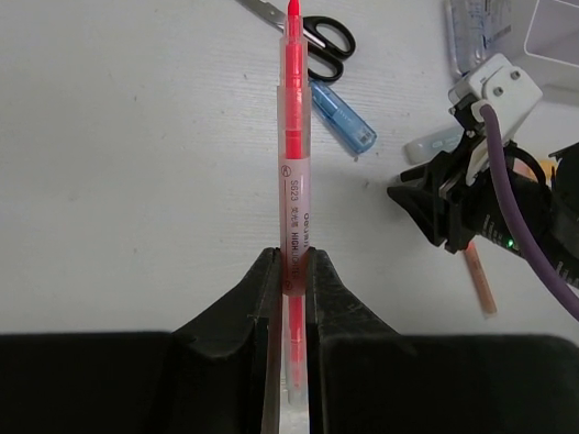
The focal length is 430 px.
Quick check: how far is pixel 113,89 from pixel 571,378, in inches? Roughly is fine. 15 inches
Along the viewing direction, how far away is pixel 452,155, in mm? 307 millimeters
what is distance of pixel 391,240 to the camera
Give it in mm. 427 millimeters
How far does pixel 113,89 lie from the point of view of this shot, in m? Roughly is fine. 0.36 meters
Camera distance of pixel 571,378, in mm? 31 millimeters
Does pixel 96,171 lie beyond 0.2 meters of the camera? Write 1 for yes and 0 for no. 1
